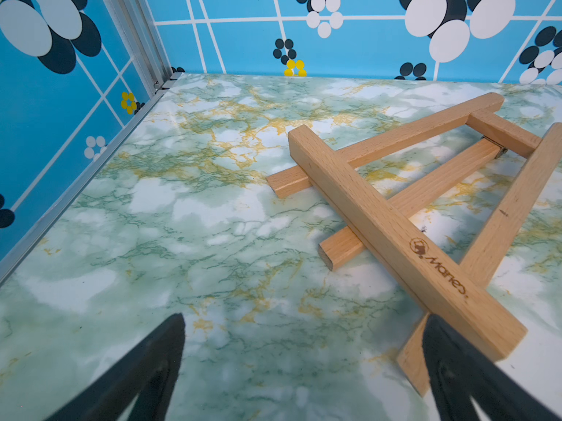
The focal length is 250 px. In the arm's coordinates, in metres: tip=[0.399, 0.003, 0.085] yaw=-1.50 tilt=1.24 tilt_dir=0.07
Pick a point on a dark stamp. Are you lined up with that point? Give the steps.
Dark stamp: at (437, 259)
Going straight down, the gripper lands at: (299, 368)
Gap right in the image ≈ 0.082 m
Gap up in the image ≈ 0.042 m
Image right, in the arm's axes = (cos(yaw), sin(yaw)) = (cos(-1.50), sin(-1.50)) = (0.071, -0.997)
Image up, in the arm's axes = (-sin(yaw), cos(yaw)) = (0.997, 0.071)
Move = gap right × image right + gap up × image up = 0.082 × (0.071, -0.997) + 0.042 × (0.997, 0.071) = (0.048, -0.079) m
Target = tip + move = (0.399, 0.003) + (0.048, -0.079) = (0.447, -0.076) m
Length of the move = √(0.048² + (-0.079)²) = 0.092 m
Lined up (within 0.02 m)? 0.092 ≥ 0.02, so no
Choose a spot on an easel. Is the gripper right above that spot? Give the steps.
Easel: at (365, 206)
Going straight down, the gripper lands at: (299, 368)
Gap right in the image ≈ 0.047 m
Gap up in the image ≈ 0.080 m
Image right, in the arm's axes = (cos(yaw), sin(yaw)) = (cos(-1.50), sin(-1.50)) = (0.071, -0.997)
Image up, in the arm's axes = (-sin(yaw), cos(yaw)) = (0.997, 0.071)
Move = gap right × image right + gap up × image up = 0.047 × (0.071, -0.997) + 0.080 × (0.997, 0.071) = (0.083, -0.041) m
Target = tip + move = (0.399, 0.003) + (0.083, -0.041) = (0.482, -0.038) m
Length of the move = √(0.083² + (-0.041)²) = 0.093 m
Lined up (within 0.02 m)? 0.093 ≥ 0.02, so no
